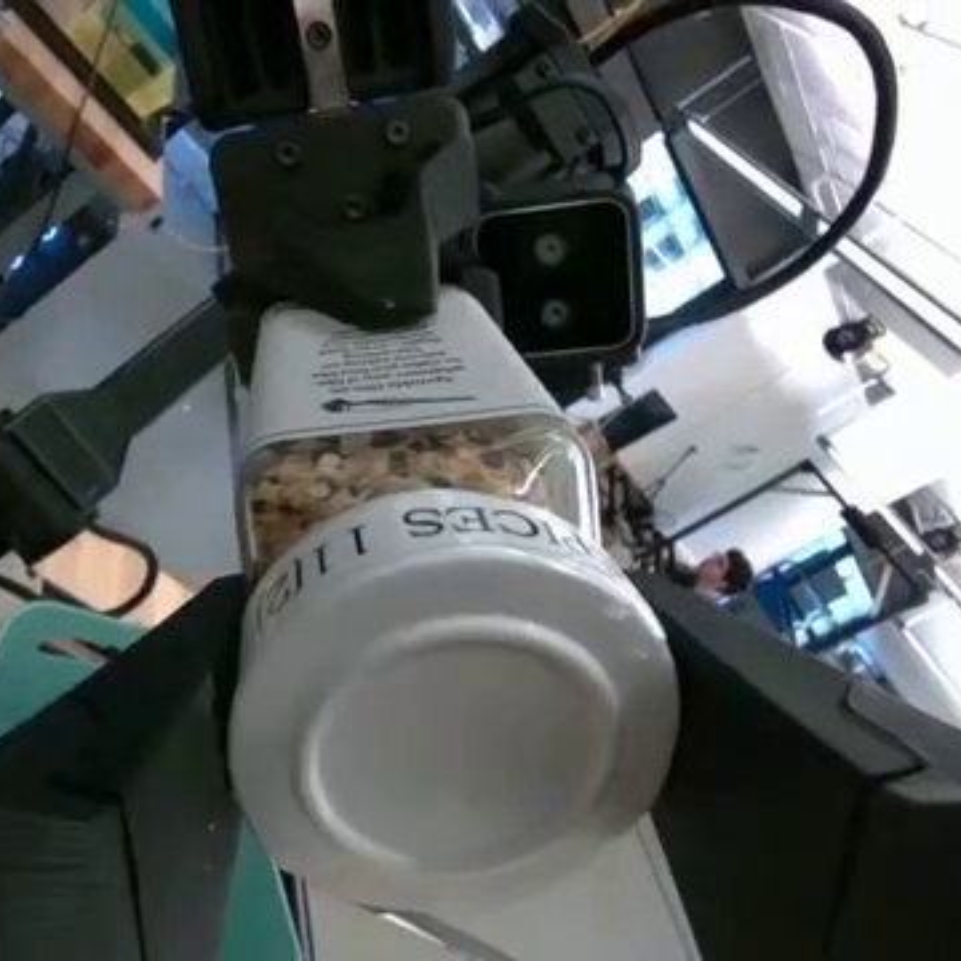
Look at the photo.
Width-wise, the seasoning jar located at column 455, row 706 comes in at 1.6 in.
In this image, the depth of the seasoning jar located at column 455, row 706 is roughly 3.3 in.
